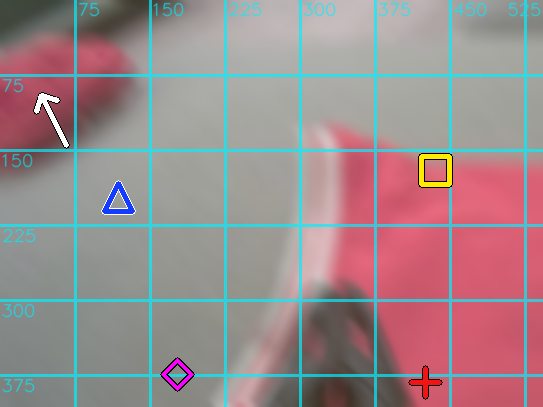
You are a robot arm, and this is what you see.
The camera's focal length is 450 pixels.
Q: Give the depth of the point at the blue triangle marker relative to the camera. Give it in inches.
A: 12.5 inches.
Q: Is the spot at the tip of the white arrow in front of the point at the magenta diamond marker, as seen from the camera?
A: No.
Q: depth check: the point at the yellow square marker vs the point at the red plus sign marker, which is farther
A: The point at the yellow square marker.
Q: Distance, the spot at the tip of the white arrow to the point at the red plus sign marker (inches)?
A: 15.3 inches.
